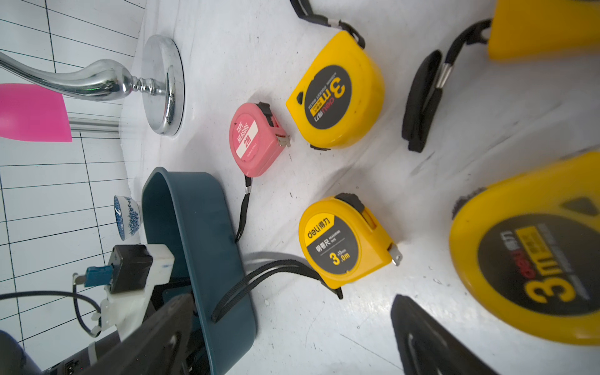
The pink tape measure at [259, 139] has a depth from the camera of 18.6 centimetres.
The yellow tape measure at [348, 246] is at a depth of 13.1 centimetres.
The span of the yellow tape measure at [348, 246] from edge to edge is 5.7 centimetres.
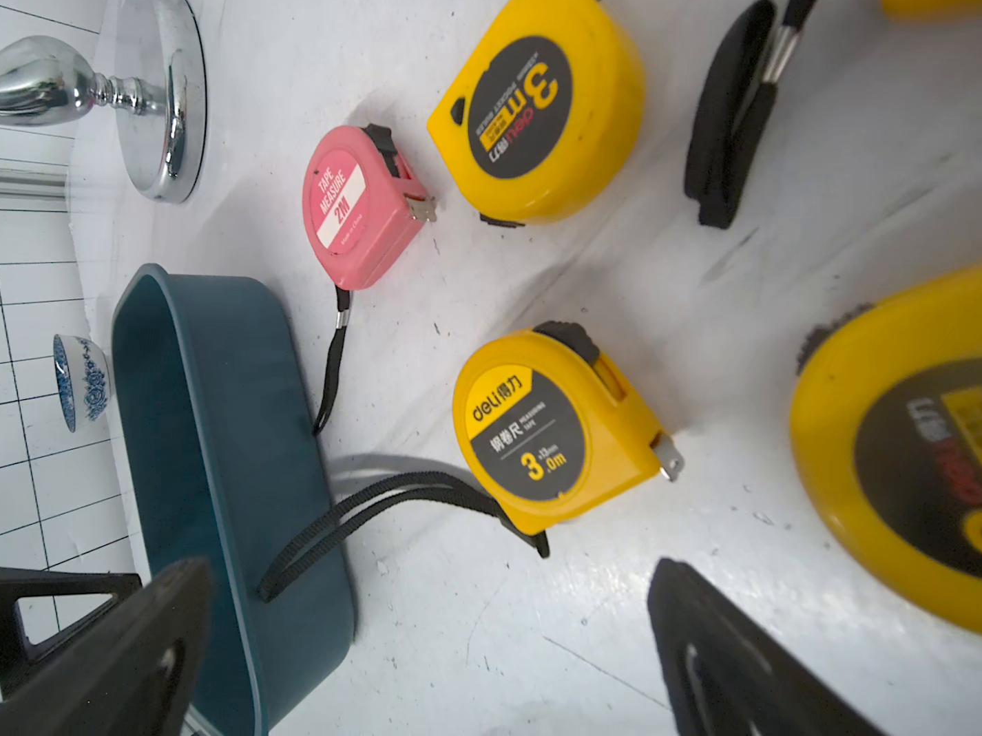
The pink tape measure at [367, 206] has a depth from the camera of 18.6 centimetres.
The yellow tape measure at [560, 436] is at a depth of 13.0 centimetres.
